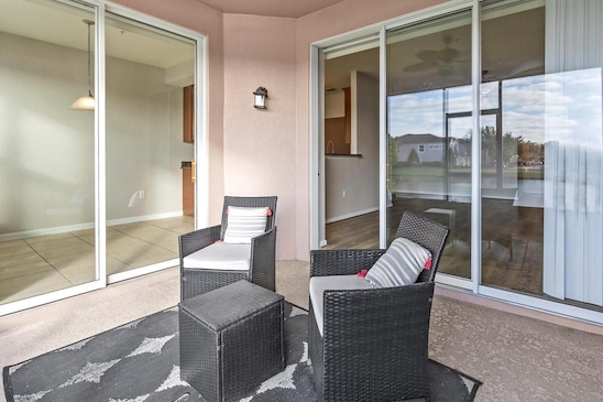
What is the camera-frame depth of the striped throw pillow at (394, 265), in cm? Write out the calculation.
Edges: (415, 242), (376, 287)
Real span across the view ≈ 31.3 cm
Span in pixels = sqrt((415 - 376)^2 + (287 - 242)^2) = 60 px
Focal length ≈ 310 px
Depth = focal length * real span / span in pixels = 310 * 31.3 / 60 = 161.7 cm
